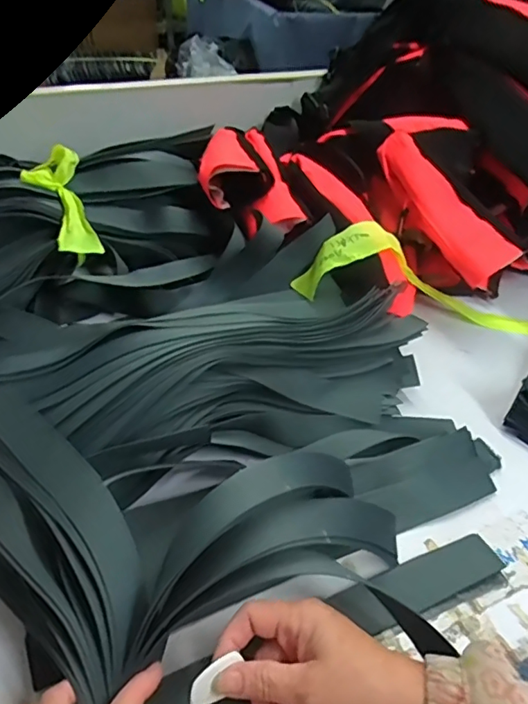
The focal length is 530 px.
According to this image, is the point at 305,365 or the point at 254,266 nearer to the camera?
the point at 305,365

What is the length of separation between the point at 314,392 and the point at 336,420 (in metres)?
0.038

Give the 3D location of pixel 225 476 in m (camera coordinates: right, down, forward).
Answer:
(-0.039, 0.127, 0.542)

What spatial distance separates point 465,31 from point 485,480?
0.598 metres

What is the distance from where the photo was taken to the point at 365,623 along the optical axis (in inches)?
17.25

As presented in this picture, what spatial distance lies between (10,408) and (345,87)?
0.682m

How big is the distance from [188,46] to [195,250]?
60.28 inches

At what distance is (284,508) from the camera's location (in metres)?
0.425

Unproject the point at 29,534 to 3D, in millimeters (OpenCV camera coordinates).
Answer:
(-177, 138, 401)

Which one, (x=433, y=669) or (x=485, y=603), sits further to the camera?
(x=485, y=603)

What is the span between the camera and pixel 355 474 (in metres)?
0.508

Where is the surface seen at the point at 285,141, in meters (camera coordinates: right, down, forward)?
(0.035, -0.349, 0.879)

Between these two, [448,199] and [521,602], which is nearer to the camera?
[521,602]

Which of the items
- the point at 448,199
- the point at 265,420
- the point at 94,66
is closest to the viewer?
the point at 265,420

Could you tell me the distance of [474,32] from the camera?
2.354 feet

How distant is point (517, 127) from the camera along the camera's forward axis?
672 millimetres

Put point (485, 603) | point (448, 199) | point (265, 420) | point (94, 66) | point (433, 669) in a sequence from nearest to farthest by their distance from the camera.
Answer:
1. point (433, 669)
2. point (485, 603)
3. point (265, 420)
4. point (448, 199)
5. point (94, 66)

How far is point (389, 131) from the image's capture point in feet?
2.285

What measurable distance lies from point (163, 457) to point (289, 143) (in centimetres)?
59.8

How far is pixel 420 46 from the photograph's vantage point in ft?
2.522

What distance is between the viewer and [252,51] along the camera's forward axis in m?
1.982

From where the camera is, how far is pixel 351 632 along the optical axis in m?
0.340

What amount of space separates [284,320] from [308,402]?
10.5cm
